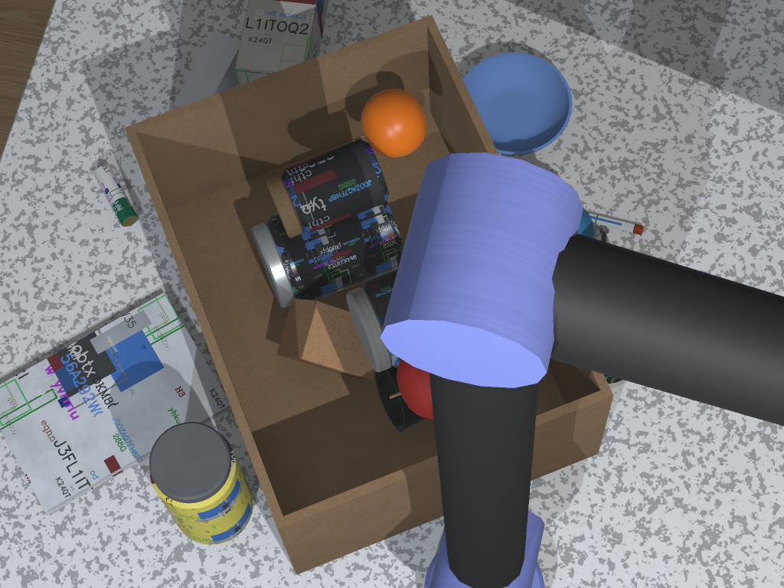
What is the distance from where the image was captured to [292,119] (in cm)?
158.8

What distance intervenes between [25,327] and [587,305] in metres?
0.942

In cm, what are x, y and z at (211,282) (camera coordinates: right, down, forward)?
(-17.6, -1.1, 162.1)

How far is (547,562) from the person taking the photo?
59.35 inches

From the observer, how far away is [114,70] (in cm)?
171.9

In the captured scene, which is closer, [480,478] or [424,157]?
[480,478]

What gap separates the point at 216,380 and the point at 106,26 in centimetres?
41.9

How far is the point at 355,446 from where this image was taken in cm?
155.3

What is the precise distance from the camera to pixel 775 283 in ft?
5.253

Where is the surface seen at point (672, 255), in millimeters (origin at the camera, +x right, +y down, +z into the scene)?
(273, -38, 1616)

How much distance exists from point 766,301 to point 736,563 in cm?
73.6

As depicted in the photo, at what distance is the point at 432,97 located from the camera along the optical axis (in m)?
1.638

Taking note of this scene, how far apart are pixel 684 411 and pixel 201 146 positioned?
0.518 meters

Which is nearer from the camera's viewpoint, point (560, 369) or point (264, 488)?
point (264, 488)

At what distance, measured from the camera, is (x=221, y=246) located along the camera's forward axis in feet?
5.366

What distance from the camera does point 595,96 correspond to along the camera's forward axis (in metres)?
1.686

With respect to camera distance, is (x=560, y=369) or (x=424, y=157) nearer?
(x=560, y=369)
